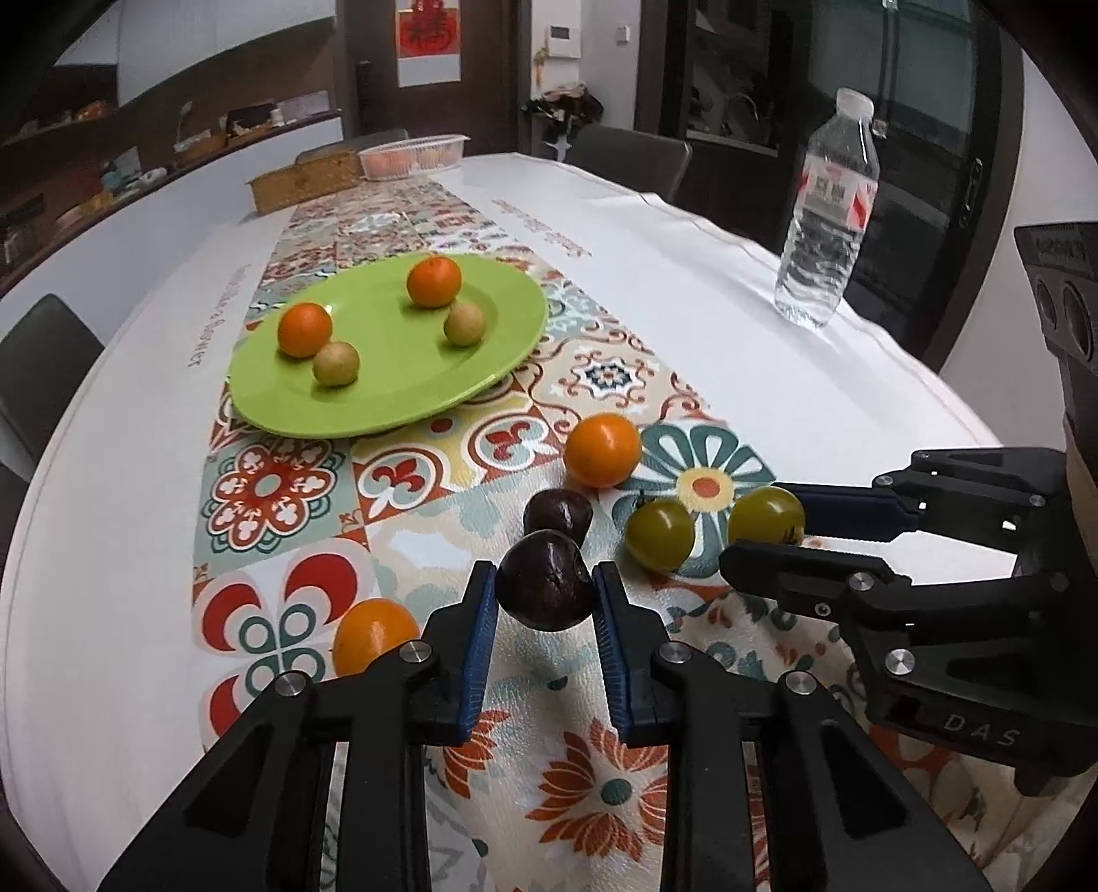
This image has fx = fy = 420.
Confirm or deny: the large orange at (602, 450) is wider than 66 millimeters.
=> no
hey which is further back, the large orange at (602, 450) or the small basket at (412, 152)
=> small basket
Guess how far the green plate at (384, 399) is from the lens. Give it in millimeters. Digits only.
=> 210
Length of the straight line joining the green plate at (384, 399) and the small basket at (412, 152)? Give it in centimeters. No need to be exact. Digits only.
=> 81
